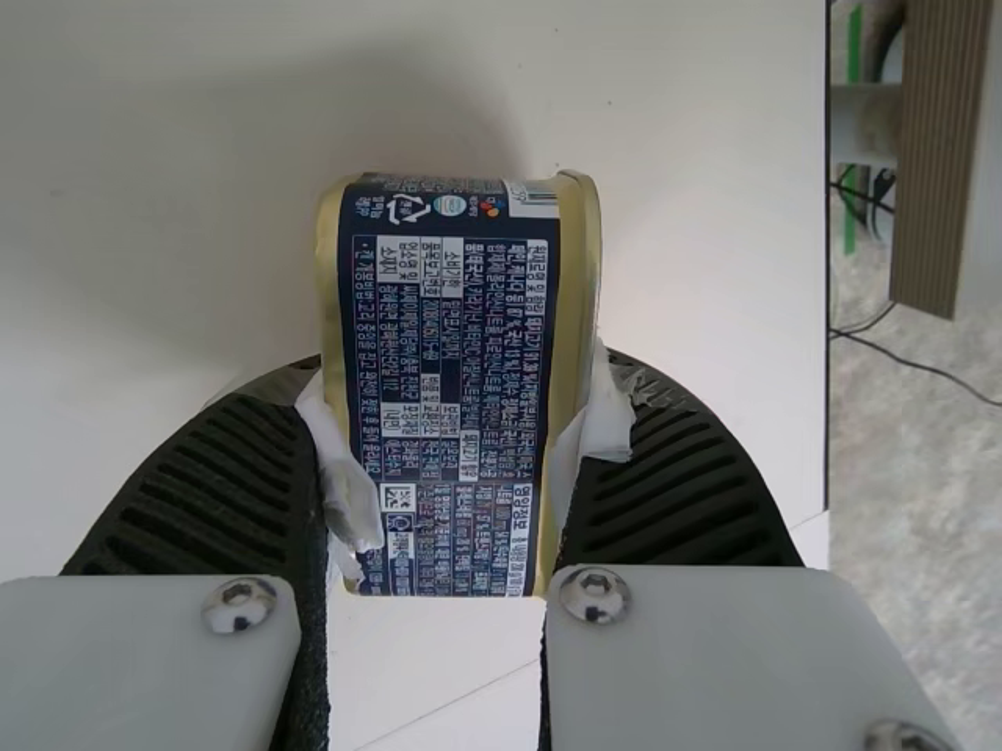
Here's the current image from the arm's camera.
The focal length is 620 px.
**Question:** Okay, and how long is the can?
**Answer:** about 81 mm

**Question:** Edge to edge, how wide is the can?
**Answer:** about 45 mm

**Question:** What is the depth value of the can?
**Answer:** about 105 mm

